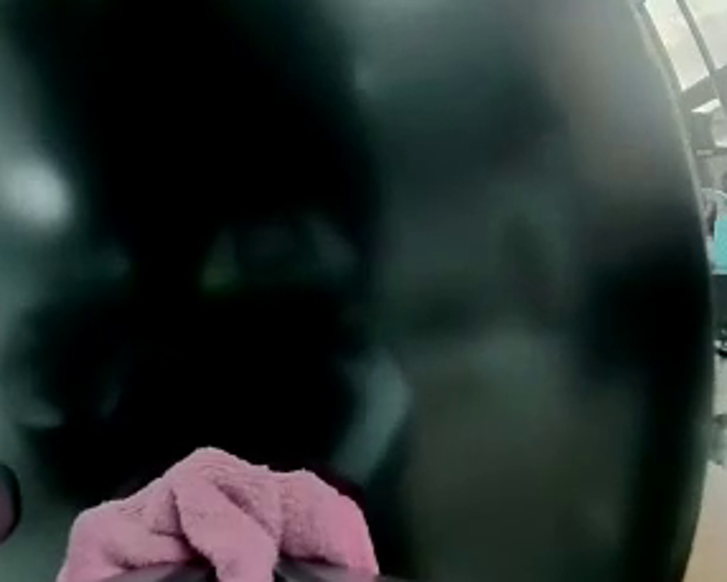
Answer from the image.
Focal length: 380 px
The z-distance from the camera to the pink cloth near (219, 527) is 8.6 cm.
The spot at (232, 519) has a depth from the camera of 8.9 cm.
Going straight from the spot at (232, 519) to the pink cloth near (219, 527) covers 0.4 cm.
